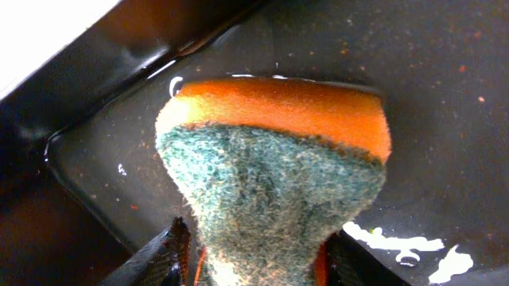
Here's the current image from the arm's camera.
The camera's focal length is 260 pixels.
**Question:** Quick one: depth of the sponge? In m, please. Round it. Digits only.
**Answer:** 0.06

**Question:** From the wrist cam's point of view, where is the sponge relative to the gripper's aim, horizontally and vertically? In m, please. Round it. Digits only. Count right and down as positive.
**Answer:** 0.01, -0.04

